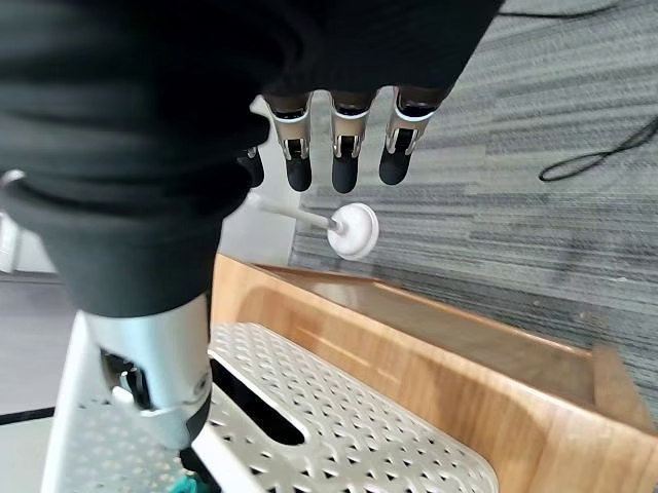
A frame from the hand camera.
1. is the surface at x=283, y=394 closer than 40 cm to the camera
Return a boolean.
True
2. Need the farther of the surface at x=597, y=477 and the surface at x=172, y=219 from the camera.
The surface at x=597, y=477.
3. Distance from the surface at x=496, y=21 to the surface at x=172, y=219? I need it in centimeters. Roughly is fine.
Approximately 78 cm.
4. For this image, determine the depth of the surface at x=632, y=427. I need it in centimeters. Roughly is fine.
Approximately 12 cm.
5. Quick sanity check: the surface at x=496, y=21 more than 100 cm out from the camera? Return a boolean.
False
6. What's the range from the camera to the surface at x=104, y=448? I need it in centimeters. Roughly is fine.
Approximately 21 cm.
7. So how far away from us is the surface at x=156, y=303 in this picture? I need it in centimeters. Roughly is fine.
Approximately 6 cm.
